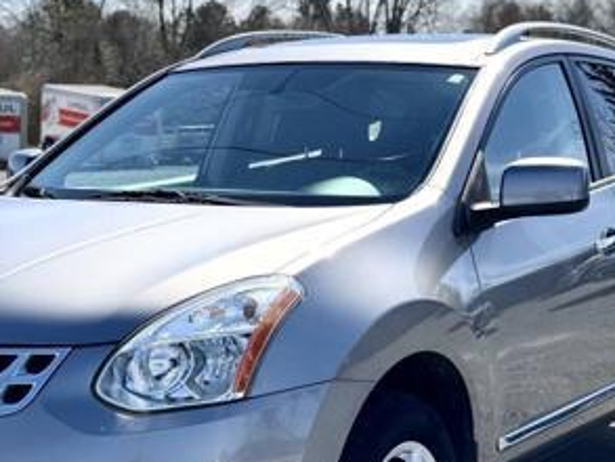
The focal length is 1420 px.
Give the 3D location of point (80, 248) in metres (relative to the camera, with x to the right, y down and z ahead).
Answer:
(-0.58, 0.05, 3.64)

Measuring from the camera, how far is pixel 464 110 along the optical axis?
4.45 meters

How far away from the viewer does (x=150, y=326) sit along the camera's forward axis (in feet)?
10.6

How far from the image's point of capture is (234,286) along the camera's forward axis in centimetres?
338

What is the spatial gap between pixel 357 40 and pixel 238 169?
39.1 inches

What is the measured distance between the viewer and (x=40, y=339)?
3.21 meters

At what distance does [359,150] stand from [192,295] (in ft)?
4.10

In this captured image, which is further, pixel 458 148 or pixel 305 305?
pixel 458 148

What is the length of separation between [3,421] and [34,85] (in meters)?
51.3

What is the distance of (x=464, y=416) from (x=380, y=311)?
2.01ft

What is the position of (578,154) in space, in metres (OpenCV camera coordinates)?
(0.96, -0.27, 5.04)

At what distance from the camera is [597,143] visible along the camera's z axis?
5.21 m

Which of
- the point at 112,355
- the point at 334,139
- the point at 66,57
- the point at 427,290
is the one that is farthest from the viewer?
the point at 66,57

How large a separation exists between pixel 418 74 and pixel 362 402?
1.57m

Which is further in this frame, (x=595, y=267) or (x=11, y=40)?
(x=11, y=40)

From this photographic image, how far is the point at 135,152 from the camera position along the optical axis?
4.87 metres

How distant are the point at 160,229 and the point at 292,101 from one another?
1141 mm

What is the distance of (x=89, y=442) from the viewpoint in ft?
10.2

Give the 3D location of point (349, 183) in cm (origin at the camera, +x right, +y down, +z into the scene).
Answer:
(13, -14, 424)

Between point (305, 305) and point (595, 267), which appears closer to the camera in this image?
point (305, 305)

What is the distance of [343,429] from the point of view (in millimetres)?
3407

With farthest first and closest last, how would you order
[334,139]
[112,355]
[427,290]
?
[334,139] → [427,290] → [112,355]

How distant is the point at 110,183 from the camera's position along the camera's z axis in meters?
4.65
